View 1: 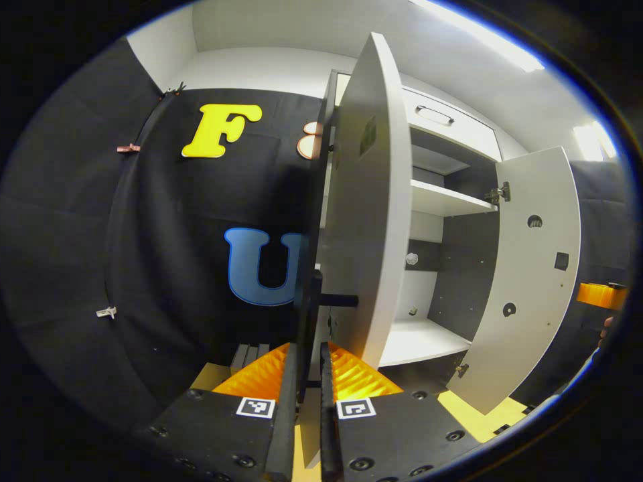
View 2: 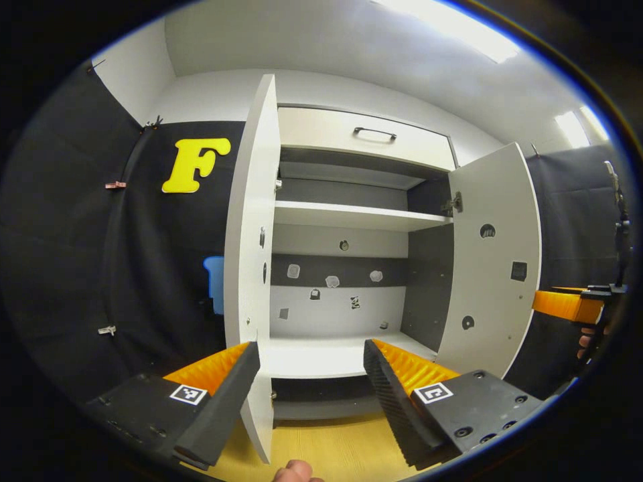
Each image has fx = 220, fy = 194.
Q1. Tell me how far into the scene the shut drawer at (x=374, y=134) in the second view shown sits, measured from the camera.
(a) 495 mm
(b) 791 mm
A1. a

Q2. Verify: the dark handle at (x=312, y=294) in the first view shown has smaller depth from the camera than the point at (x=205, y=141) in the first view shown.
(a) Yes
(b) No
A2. a

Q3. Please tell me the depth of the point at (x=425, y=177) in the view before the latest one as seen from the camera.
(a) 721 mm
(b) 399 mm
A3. a

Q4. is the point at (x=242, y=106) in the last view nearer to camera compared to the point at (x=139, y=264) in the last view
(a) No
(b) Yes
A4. a

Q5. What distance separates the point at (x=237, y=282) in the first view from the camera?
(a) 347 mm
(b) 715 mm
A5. b

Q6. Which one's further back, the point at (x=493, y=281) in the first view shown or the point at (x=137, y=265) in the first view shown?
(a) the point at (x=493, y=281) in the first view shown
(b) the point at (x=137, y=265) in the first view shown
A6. b

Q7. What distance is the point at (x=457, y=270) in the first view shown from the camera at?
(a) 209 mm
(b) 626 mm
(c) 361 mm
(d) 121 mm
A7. b

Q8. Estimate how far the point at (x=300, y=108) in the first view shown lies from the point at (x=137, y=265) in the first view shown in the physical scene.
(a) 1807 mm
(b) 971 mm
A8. b

